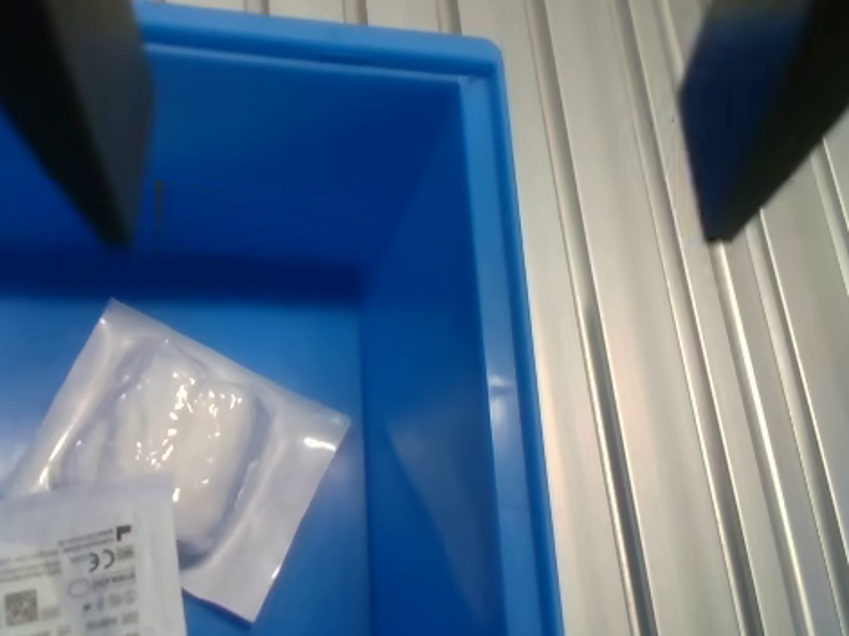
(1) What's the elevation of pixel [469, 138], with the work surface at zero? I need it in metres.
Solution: Its height is 0.120 meters.
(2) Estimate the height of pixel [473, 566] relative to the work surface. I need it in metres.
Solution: It's 0.100 meters up.
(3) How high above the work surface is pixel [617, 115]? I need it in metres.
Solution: Its height is 0.000 meters.
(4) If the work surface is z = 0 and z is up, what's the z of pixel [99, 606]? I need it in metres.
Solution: It's 0.041 meters up.
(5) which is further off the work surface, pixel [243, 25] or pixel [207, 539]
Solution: Pixel [243, 25] is higher.
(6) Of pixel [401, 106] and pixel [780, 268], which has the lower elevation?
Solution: It's pixel [780, 268].
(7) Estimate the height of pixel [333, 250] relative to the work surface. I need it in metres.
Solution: It's 0.018 meters up.
